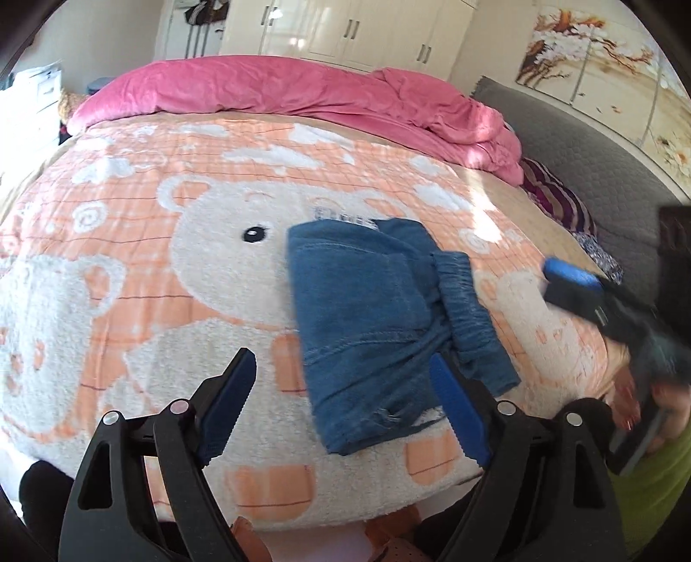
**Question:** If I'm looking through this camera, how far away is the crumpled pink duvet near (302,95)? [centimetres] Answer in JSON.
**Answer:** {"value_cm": 66.4}

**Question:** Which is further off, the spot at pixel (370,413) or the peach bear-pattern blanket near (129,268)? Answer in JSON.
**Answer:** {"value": "peach bear-pattern blanket near (129,268)"}

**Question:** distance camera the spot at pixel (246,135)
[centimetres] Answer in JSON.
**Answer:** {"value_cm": 47.1}

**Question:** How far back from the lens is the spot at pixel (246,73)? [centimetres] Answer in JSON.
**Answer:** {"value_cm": 57.8}

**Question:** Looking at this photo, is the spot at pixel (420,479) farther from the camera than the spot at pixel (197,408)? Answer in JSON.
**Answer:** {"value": true}

